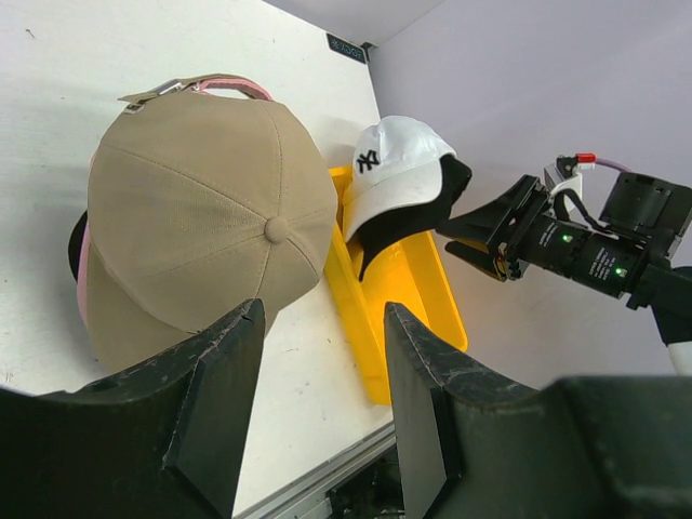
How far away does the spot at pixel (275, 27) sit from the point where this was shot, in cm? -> 68.1 cm
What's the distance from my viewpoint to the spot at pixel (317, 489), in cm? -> 54.1 cm
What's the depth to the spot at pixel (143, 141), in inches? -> 10.5 in
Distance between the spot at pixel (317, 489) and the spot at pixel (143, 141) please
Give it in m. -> 0.468 m
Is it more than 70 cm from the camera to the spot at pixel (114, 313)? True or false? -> false
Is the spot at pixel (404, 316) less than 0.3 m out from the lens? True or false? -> true
